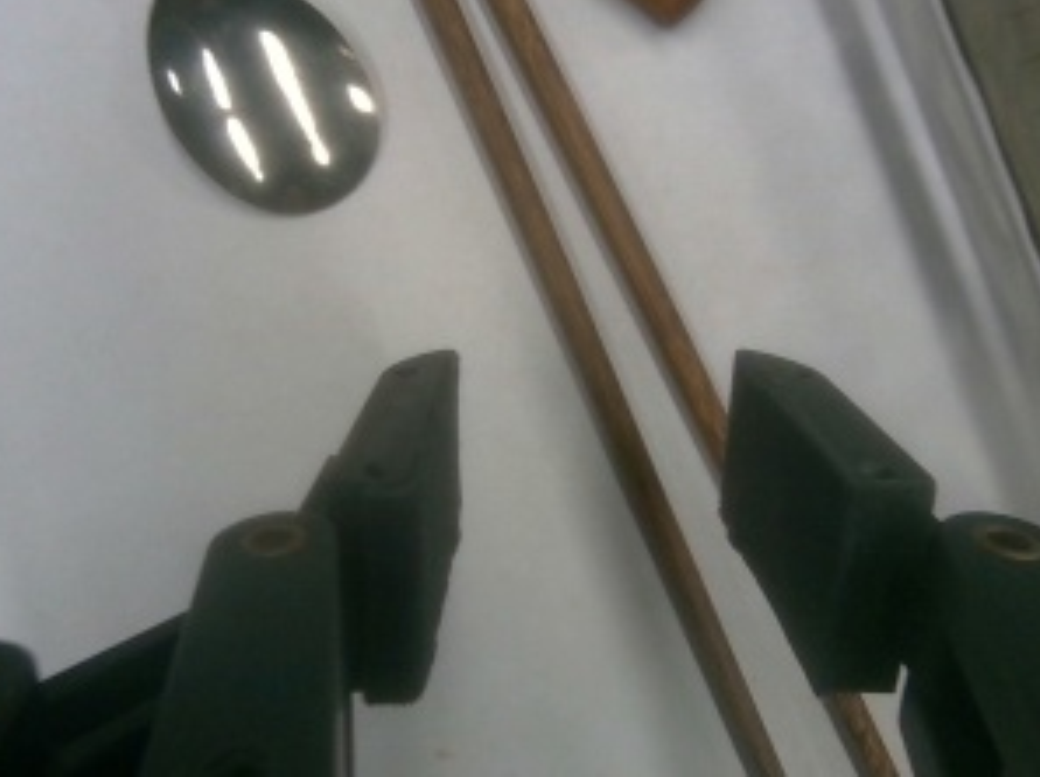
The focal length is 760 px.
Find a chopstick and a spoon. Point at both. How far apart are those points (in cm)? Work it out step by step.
Chopstick: at (491, 124), depth ~ 14.9 cm
Spoon: at (271, 103), depth ~ 14.8 cm
Difference in the image plane ~ 4.3 cm
Depth difference = 14.9 - 14.8 = 0.1 cm
Straight-line distance = sqrt(difference in the image plane**2 + depth difference**2) = sqrt(4.3**2 + 0.1**2) = 4.3 cm
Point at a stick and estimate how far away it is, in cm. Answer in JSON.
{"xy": [558, 106], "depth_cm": 14.8}
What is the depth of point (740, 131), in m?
0.151
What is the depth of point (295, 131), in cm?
14.8
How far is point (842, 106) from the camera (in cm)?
15.2
